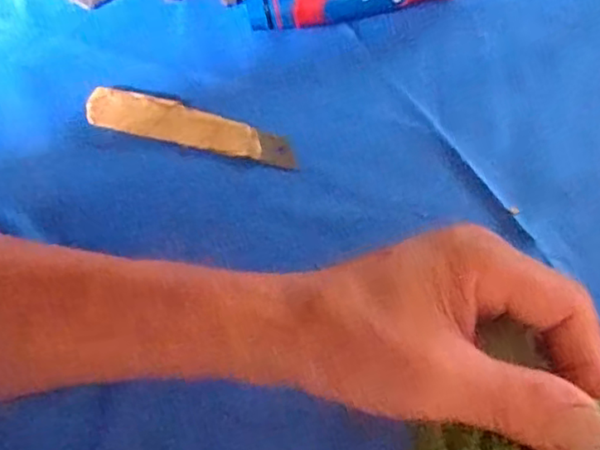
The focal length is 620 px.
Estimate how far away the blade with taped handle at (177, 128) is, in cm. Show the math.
Endpoints: (85, 104), (291, 149)
Actual size: about 11.4 cm
Size in pixels = sqrt((291 - 85)^2 + (149 - 104)^2) = 211 px
Distance = focal length * actual size / size in pixels = 620 * 11.4 / 211 = 33.5 cm
